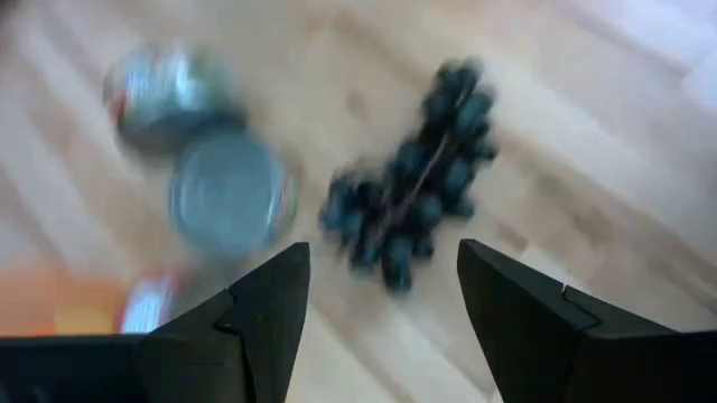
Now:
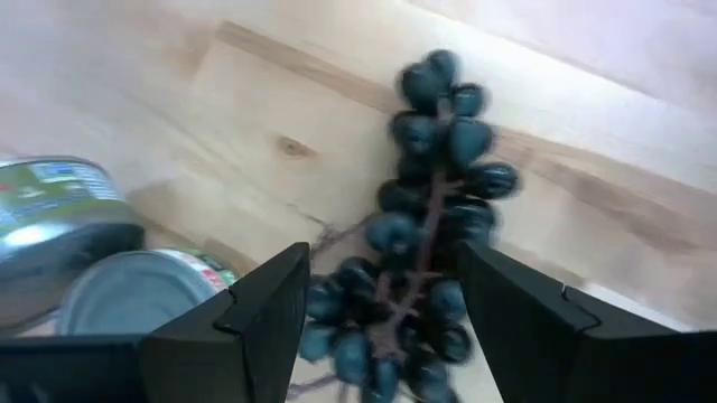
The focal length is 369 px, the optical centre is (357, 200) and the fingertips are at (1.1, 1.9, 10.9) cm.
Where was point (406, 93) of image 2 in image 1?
[440, 81]
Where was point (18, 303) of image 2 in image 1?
[155, 142]
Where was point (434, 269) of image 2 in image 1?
[425, 189]
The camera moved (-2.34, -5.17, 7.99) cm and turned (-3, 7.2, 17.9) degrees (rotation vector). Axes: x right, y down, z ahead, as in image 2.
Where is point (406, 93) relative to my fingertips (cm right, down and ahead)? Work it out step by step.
In image 1: (440, 81)
Lens distortion: small
With the camera's turn undone = (440, 81) rotated by (3, -7.2, -17.9) degrees = (351, 49)
Parallax in x = 351 - 406 = -55 px
Pixels from centre = 351 - 357 = -6 px
Depth = (focal length × move right - pixels from centre × move ahead) / parallax = (369 × (-2.34) - (-6) × 7.99) / (-55) = (-863.46 - (-47.94)) / (-55) = -815.52 / (-55) = 14.8 cm
Right of the camera = (x - centre x) × depth / focal length = (406 - 357) × 14.8 / 369 = 2.0 cm
Down from the camera = (y - centre y) × depth / focal length = (93 - 200) × 14.8 / 369 = -4.3 cm
From the fingertips = (right, down, depth) - fingertips = (2.0, -4.3, 14.8) - (1.1, 1.9, 10.9) = (0.9, -6.2, 3.9) cm
Would closing now pinch that exact spot? no
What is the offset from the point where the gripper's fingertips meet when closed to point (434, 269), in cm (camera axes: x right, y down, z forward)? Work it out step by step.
In image 1: (425, 189)
Lens distortion: small
With the camera's turn undone = (425, 189) rotated by (3, -7.2, -17.9) degrees = (369, 157)
Parallax in y = 157 - 269 = -112 px
Pixels from centre = 157 - 200 = -43 px
Depth = (focal length × move down - pixels from centre × move ahead) / parallax = (369 × (-5.17) - (-43) × 7.99) / (-112) = (-1907.73 - (-343.57)) / (-112) = -1564.16 / (-112) = 14.0 cm
Right of the camera = (x - centre x) × depth / focal length = (434 - 357) × 14.0 / 369 = 2.9 cm
Down from the camera = (y - centre y) × depth / focal length = (269 - 200) × 14.0 / 369 = 2.6 cm
From the fingertips = (right, down, depth) - fingertips = (2.9, 2.6, 14.0) - (1.1, 1.9, 10.9) = (1.8, 0.7, 3.1) cm
Would closing now pinch that exact spot? no
